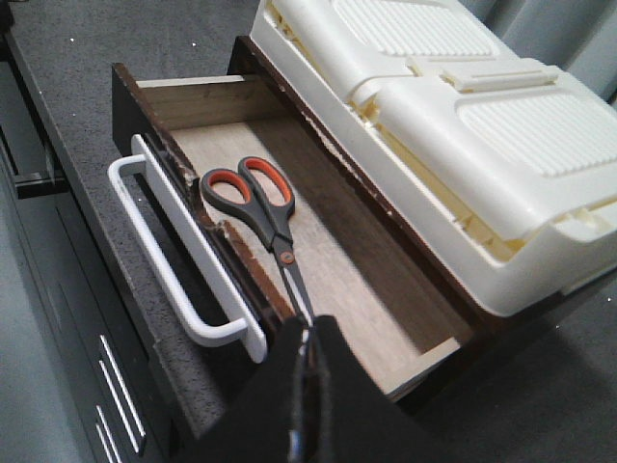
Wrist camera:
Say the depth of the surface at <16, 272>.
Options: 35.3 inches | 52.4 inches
52.4 inches
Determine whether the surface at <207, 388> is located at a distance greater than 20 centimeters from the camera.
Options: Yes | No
Yes
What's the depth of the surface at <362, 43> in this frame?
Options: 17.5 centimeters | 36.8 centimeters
36.8 centimeters
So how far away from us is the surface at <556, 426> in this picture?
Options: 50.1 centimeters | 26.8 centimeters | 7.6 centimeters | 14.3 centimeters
50.1 centimeters
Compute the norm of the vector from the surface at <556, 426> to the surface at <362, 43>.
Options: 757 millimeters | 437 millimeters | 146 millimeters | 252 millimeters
437 millimeters
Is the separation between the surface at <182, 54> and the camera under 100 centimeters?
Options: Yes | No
Yes
